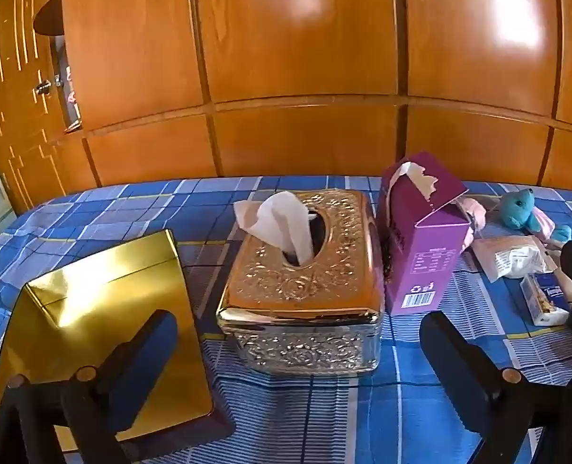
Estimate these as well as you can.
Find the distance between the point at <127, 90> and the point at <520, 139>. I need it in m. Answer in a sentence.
In the real scene, the point at <127, 90> and the point at <520, 139> are separated by 0.885 metres, point to point.
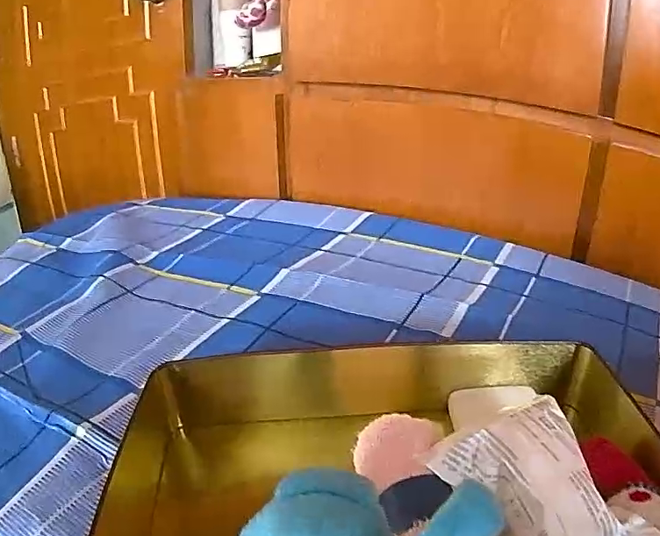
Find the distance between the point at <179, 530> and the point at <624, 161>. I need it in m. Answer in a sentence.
In the real scene, the point at <179, 530> and the point at <624, 161> are separated by 0.523 metres, point to point.
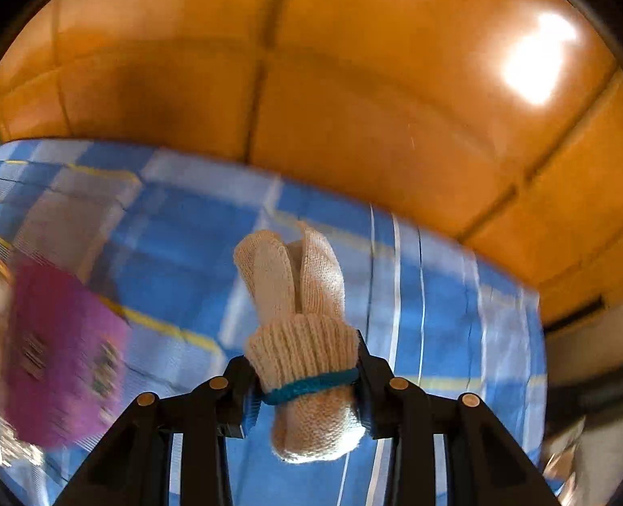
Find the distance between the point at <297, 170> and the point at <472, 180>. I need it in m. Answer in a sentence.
In the real scene, the point at <297, 170> and the point at <472, 180> are separated by 0.263 metres, point to point.
